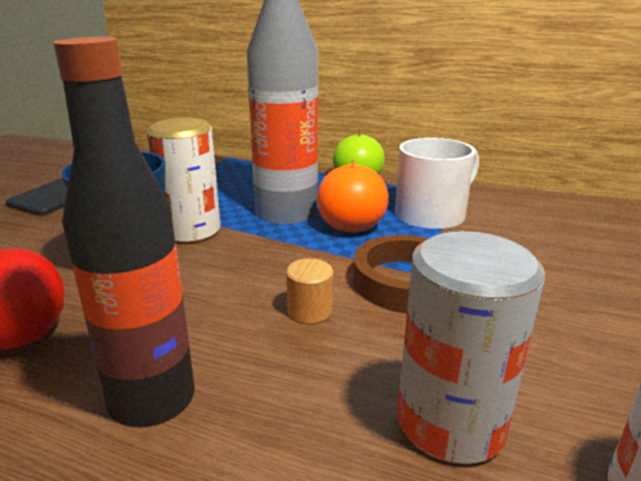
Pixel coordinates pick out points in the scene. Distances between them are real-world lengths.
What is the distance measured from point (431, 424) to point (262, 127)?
0.356 m

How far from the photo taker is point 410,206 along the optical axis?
0.582 metres

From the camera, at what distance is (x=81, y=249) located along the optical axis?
266 millimetres

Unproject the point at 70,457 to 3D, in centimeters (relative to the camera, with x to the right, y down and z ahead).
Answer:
(-15.1, 13.1, 30.2)

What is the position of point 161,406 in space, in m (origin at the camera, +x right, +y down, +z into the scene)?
(-0.101, 0.105, 0.321)

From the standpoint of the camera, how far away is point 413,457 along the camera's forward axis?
311 millimetres

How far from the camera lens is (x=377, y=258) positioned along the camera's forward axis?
0.504 metres

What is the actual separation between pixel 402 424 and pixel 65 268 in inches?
14.19

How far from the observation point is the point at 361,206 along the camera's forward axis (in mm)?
530

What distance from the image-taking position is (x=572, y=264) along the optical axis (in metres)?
0.516

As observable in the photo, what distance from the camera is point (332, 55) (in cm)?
103.0

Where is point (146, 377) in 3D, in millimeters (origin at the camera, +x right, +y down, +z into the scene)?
(-106, 83, 307)

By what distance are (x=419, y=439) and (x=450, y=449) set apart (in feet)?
0.059

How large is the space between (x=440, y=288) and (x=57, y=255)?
1.390 feet

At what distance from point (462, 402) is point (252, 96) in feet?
1.249

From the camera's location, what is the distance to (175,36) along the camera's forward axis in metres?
1.113

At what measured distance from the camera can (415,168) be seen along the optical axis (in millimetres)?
560
